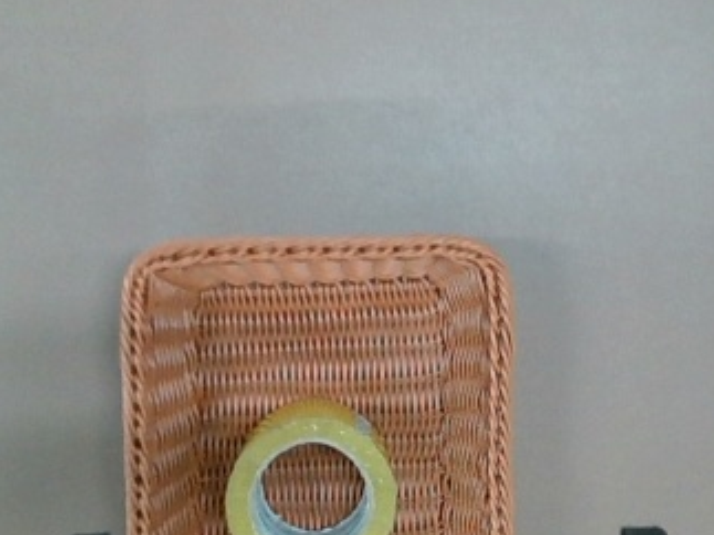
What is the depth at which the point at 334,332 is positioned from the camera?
0.599 meters

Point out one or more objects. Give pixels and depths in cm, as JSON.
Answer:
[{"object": "basket", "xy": [164, 474], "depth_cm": 57.5}, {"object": "tape", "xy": [312, 491], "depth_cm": 60.9}]

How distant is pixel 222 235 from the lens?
1.961 feet

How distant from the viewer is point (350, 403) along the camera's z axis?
60.4 cm

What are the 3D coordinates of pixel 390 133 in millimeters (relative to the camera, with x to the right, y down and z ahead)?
(24, -93, 592)

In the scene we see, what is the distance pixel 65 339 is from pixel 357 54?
279 mm

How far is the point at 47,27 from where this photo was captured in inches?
23.06

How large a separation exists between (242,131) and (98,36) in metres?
0.115

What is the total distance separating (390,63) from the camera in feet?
1.930

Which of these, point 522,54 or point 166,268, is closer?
point 166,268

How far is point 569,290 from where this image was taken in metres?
0.601

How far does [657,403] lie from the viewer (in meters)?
0.608

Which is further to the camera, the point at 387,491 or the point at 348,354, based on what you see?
the point at 348,354

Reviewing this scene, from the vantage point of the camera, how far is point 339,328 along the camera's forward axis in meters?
0.599

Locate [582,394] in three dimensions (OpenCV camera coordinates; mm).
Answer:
(162, 91, 607)

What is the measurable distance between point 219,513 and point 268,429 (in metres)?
0.088

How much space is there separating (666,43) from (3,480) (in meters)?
0.553
